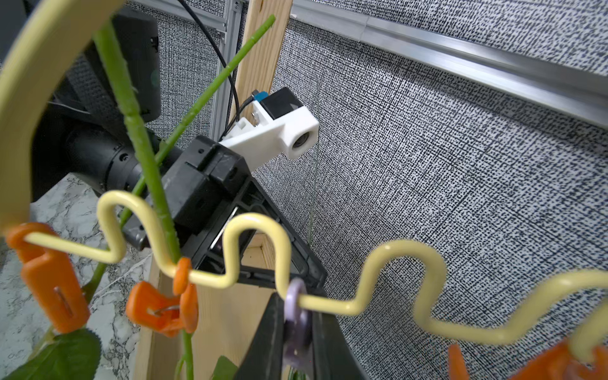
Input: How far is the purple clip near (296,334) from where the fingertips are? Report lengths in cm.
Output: 1.6 cm
